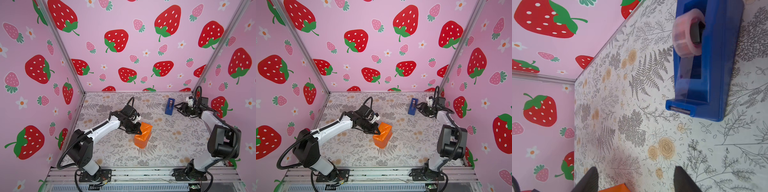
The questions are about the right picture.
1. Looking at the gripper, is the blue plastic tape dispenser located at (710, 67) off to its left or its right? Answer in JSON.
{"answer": "right"}
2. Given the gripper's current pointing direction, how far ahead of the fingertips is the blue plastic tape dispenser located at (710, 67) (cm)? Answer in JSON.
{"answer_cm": 8.9}
